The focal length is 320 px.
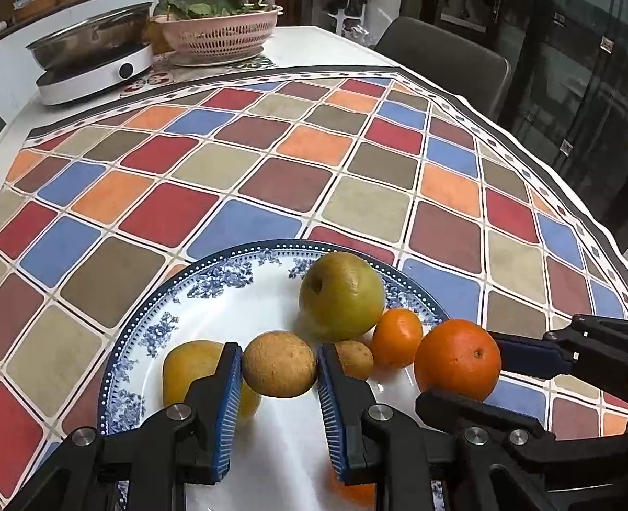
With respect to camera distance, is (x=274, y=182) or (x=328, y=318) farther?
(x=274, y=182)

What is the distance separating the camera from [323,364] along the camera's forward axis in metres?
0.10

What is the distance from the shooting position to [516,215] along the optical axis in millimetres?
300

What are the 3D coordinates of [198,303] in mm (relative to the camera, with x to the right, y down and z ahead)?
(-71, 30, 188)

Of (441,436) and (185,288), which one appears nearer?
(441,436)

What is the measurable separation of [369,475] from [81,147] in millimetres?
444

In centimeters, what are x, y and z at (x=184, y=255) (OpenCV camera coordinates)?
(-9.4, 0.0, 22.1)

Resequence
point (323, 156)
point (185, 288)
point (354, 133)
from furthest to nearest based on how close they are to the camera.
point (354, 133), point (323, 156), point (185, 288)

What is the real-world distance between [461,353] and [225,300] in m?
0.14

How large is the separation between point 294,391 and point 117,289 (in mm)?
164

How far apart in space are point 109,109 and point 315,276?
1.483 ft

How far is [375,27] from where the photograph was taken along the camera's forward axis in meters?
1.59

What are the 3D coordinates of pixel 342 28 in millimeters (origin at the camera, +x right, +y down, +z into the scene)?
(218, -1408, 1636)

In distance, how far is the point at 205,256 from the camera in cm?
22.3

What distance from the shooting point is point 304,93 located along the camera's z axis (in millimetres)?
430

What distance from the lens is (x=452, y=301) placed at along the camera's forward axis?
0.22 m

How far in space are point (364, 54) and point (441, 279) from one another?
637 millimetres

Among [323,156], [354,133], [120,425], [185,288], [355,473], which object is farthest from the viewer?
[354,133]

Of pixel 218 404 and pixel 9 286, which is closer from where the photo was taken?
pixel 218 404

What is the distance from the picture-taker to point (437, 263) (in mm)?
242

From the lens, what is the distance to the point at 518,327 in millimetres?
210

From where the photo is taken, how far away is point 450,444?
6.8 cm

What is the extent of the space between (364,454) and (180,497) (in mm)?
43
